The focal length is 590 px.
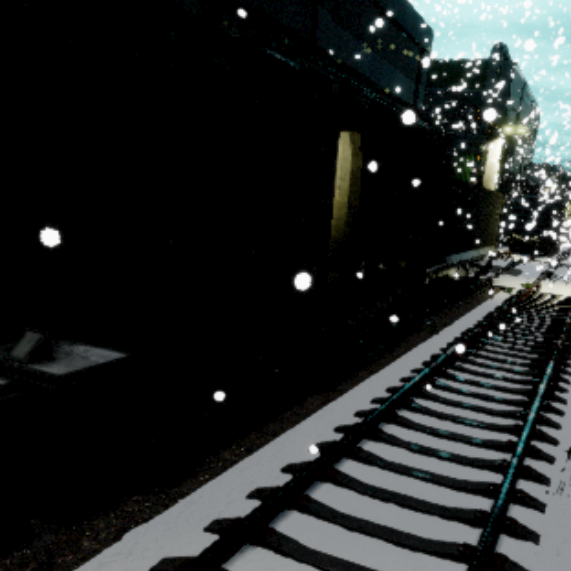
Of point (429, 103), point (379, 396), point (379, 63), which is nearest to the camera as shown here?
point (379, 396)

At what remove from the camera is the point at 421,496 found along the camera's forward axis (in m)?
6.40

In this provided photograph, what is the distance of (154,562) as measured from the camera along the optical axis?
5047 mm

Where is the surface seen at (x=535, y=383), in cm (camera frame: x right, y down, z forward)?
(499, 194, 1103)

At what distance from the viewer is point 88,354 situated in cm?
604

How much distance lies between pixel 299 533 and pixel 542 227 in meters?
48.5

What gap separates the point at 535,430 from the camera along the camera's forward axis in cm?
828

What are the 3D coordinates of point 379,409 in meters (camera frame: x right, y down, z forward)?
(1.41, 1.84, 8.38)

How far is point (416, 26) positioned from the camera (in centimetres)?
2675

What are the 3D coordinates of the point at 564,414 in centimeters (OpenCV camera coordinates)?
(485, 222, 945)

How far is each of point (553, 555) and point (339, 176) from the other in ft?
41.6

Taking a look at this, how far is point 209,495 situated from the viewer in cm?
640

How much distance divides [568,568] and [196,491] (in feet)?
13.3

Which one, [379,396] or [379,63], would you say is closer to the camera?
[379,396]

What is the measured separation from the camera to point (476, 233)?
2336cm

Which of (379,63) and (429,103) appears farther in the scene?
(429,103)

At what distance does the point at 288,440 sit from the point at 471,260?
53.1 feet

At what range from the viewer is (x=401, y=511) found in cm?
603

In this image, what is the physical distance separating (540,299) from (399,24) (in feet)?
40.7

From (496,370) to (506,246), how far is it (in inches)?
2172

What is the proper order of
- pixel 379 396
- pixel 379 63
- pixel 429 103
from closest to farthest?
pixel 379 396
pixel 379 63
pixel 429 103

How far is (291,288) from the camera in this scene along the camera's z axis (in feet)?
29.3
